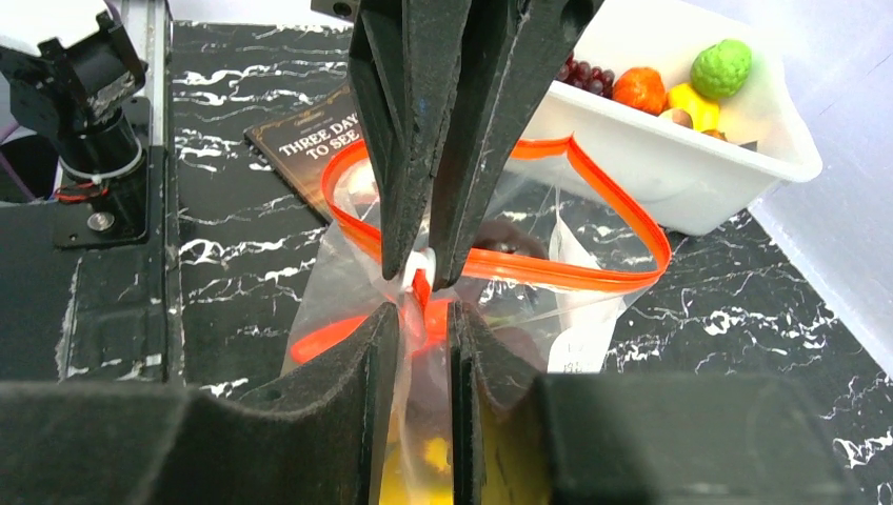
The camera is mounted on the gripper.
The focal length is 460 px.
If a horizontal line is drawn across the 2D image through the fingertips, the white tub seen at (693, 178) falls above it.
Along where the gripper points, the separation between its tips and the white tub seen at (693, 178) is 28.8 centimetres.
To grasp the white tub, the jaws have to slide right.
